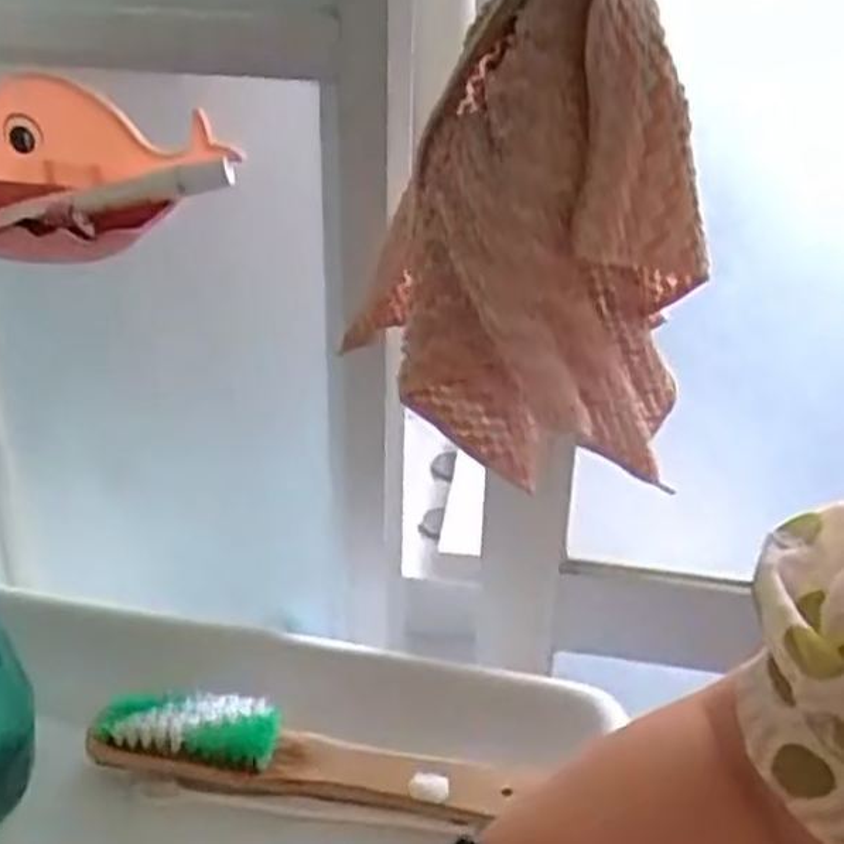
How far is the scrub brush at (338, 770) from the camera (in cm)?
52.5
